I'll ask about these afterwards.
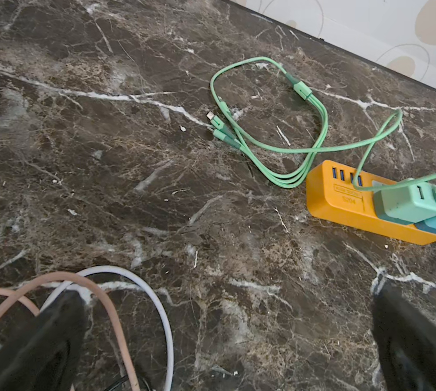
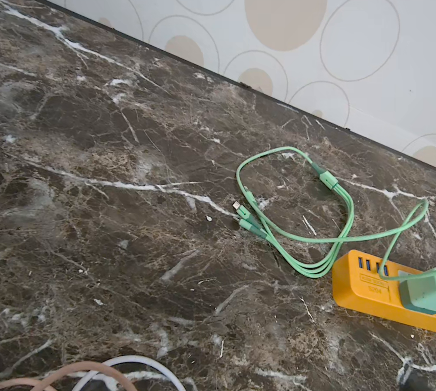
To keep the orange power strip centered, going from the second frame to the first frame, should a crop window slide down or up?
Up.
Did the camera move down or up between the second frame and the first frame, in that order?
Down.
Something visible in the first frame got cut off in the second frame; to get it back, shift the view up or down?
Down.
